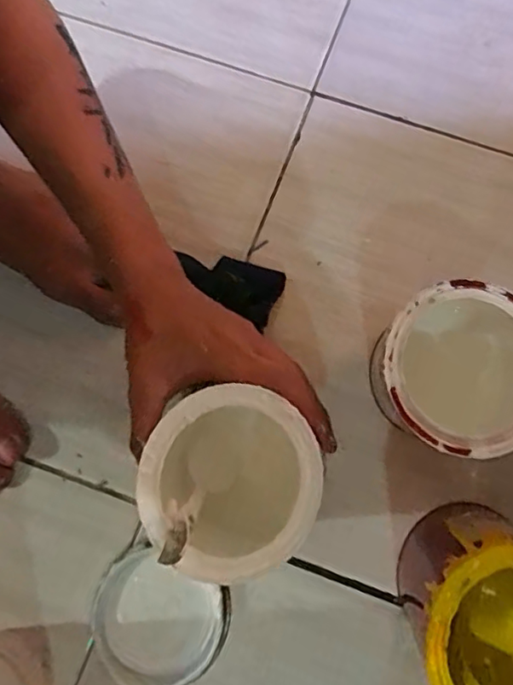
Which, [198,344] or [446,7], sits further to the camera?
[446,7]

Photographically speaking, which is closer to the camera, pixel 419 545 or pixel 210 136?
pixel 419 545

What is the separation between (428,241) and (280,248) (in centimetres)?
13.7

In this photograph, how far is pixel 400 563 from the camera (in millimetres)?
467

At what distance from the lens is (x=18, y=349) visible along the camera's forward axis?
1.714 feet

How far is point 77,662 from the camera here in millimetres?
490

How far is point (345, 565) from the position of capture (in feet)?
1.552

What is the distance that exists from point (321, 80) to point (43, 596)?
506 millimetres

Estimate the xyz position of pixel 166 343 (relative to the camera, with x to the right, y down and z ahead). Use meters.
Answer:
(-0.057, -0.003, 0.385)

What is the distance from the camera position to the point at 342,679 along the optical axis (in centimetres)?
46.3

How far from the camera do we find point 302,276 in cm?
49.4

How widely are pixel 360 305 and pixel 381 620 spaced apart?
9.74 inches

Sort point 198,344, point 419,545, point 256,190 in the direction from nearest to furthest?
point 198,344
point 419,545
point 256,190

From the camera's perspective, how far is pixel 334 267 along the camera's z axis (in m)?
0.491

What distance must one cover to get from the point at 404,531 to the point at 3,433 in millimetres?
336

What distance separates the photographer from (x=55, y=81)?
35.8cm

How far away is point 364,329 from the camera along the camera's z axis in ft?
1.578

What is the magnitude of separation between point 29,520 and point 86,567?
0.061 m

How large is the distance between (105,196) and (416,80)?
1.070 ft

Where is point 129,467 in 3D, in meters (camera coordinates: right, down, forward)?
(-0.100, 0.097, 0.501)

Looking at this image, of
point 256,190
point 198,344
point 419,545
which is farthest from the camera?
point 256,190

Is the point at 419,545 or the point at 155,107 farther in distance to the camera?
the point at 155,107

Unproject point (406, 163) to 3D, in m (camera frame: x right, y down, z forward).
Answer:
(0.144, -0.173, 0.492)
